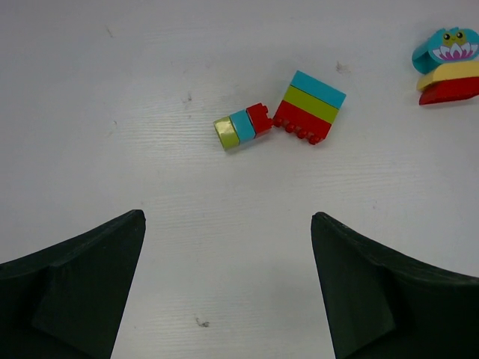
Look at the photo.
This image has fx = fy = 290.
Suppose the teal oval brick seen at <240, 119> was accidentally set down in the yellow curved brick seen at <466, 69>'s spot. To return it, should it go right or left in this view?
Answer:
left
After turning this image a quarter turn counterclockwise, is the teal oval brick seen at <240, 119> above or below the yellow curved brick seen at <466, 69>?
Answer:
below
